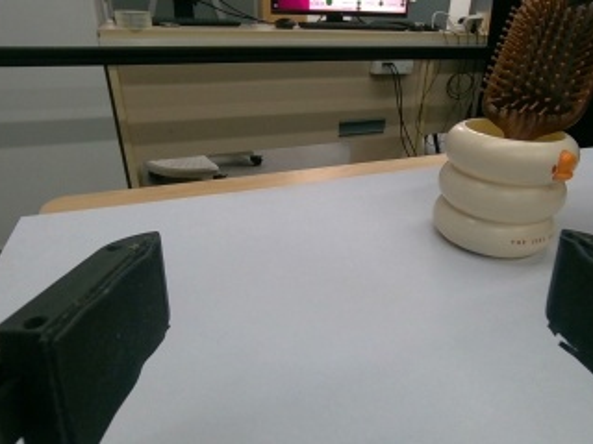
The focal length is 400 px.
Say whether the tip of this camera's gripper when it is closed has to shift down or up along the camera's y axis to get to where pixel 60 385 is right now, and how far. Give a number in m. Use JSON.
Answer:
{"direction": "down", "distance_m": 0.016}

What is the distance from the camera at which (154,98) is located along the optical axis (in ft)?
4.369

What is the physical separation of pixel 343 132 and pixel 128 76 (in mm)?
808

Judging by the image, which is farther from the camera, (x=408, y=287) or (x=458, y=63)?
(x=458, y=63)

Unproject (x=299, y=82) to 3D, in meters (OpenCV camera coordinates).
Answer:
(0.012, -0.512, 1.474)

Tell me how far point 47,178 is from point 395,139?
51.15 inches

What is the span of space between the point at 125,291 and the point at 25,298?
0.854ft

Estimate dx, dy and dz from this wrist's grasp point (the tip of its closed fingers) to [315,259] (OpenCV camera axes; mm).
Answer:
(2, 23, 215)

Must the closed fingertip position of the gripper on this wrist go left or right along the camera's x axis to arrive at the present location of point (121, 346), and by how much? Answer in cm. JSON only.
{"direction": "left", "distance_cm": 4.6}

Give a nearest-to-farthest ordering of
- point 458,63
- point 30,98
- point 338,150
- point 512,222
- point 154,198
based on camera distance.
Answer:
point 512,222 < point 154,198 < point 30,98 < point 458,63 < point 338,150

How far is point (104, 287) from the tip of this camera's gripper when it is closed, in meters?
0.064

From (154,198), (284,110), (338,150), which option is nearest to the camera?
(154,198)

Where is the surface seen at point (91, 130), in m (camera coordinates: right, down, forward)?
(-0.638, -0.286, 1.279)

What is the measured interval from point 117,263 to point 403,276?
0.259m

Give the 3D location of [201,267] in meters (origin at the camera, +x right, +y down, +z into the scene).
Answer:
(-0.074, 0.035, 0.317)

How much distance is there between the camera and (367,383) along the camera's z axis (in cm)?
21.7

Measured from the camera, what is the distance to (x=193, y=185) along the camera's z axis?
51.2 cm

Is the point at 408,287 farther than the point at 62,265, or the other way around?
the point at 62,265

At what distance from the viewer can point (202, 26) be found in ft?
4.773

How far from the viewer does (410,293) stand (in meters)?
0.288

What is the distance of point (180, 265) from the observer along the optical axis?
1.051 ft

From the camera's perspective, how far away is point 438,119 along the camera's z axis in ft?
5.708

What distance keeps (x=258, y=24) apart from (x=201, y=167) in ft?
2.347

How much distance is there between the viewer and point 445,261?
0.324 meters

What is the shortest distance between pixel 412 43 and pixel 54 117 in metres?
1.177

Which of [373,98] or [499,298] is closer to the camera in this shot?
[499,298]

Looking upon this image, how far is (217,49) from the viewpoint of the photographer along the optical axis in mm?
1030
